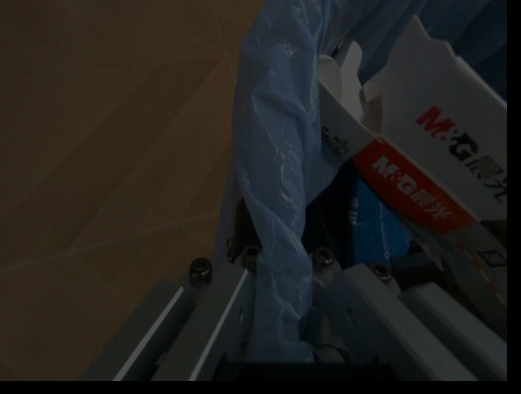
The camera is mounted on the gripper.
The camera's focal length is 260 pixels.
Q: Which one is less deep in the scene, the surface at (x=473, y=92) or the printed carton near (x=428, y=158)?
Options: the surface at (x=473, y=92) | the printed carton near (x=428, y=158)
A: the surface at (x=473, y=92)
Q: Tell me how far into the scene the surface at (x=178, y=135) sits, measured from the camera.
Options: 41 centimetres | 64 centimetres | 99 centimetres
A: 64 centimetres
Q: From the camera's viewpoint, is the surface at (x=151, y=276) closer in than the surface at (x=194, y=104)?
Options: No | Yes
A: Yes
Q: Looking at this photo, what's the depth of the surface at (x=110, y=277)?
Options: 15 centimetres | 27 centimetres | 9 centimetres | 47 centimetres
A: 47 centimetres
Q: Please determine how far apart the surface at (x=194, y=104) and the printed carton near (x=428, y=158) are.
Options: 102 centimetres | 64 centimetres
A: 64 centimetres
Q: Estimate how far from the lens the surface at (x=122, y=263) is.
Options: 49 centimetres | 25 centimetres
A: 49 centimetres
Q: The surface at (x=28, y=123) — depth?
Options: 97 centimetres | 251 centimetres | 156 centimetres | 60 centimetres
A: 60 centimetres
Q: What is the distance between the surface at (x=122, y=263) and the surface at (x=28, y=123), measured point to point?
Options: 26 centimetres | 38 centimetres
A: 38 centimetres
